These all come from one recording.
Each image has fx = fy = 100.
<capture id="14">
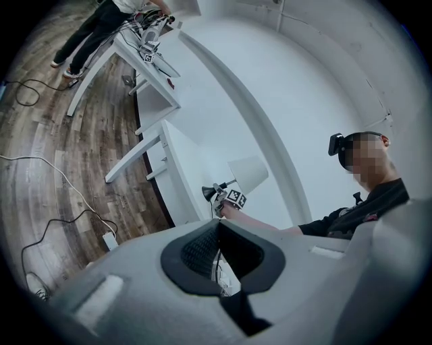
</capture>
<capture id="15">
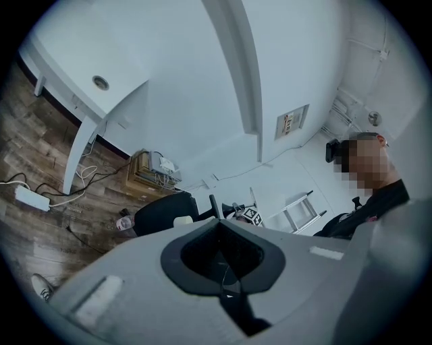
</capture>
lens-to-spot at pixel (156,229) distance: 39.2 cm
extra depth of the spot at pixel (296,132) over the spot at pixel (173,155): 20.5 cm
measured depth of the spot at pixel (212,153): 124.1 cm
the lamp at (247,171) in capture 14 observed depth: 48.9 cm
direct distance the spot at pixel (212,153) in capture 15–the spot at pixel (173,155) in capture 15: 45.3 cm
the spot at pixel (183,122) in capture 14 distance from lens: 107.2 cm
